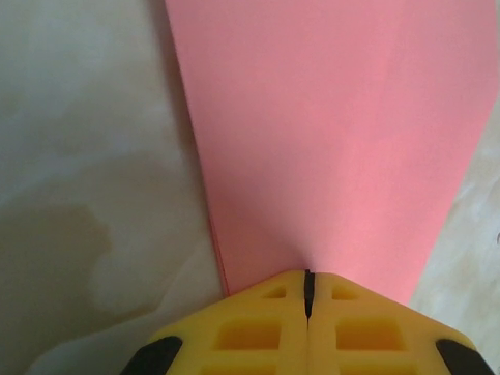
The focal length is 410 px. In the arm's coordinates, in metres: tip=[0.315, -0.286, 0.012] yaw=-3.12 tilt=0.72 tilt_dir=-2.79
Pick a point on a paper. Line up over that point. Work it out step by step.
Paper: pixel (332, 102)
Spot straight below the gripper: (301, 290)
Gap right in the picture ≈ 0.007 m
Gap up in the picture ≈ 0.044 m
Picture right, in the arm's axes = (cos(yaw), sin(yaw)) = (cos(-3.12), sin(-3.12)) = (-1.000, -0.022)
Picture up, in the arm's axes = (-sin(yaw), cos(yaw)) = (0.022, -1.000)
Move = gap right × picture right + gap up × picture up = 0.007 × (-1.000, -0.022) + 0.044 × (0.022, -1.000) = (-0.006, -0.044) m
Goal = tip + move = (0.315, -0.286) + (-0.006, -0.044) = (0.309, -0.330) m
Length of the move = √((-0.006)² + (-0.044)²) = 0.044 m
Lined up already (within 0.02 m)? 0.044 ≥ 0.02, so no
